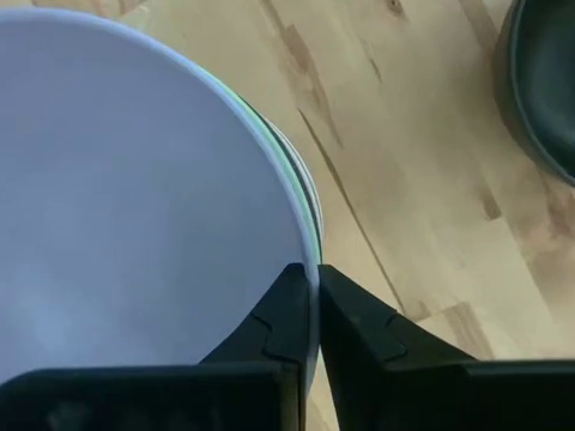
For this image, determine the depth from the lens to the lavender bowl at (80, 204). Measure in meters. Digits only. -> 0.132
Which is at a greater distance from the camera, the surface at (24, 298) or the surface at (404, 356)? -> surface at (24, 298)
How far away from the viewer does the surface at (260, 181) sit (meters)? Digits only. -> 0.111
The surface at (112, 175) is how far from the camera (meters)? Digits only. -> 0.127
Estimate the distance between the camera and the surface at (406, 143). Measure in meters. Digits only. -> 0.258
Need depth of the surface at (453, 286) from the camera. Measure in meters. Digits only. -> 0.267
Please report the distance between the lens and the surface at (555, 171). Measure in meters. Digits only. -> 0.187
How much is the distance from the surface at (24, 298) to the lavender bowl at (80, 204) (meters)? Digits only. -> 0.042
